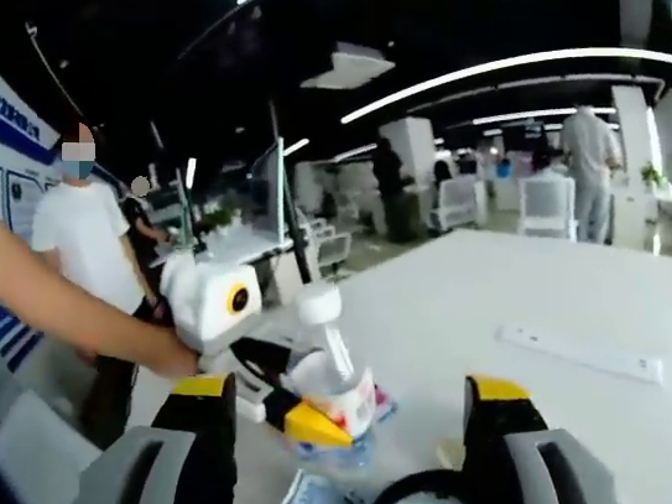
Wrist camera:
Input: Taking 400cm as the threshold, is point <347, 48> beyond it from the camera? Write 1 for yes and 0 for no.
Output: 0
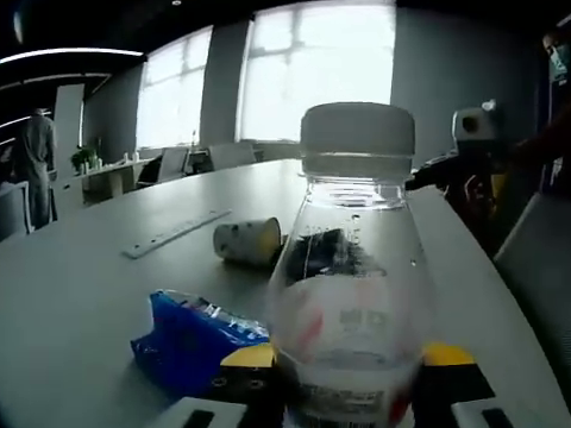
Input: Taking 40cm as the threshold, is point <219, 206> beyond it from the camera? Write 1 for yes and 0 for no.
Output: 1
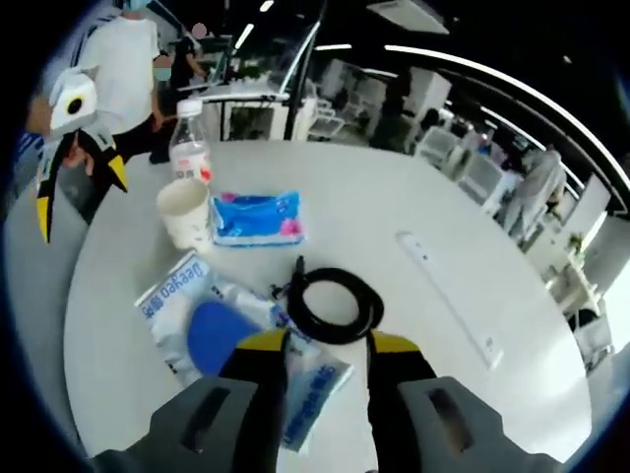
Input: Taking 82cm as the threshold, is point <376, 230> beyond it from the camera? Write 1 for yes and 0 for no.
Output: 0
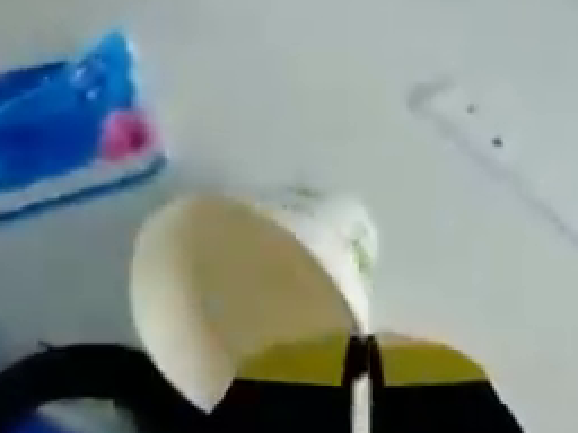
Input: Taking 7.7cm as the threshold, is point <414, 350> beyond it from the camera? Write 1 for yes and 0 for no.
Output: 1
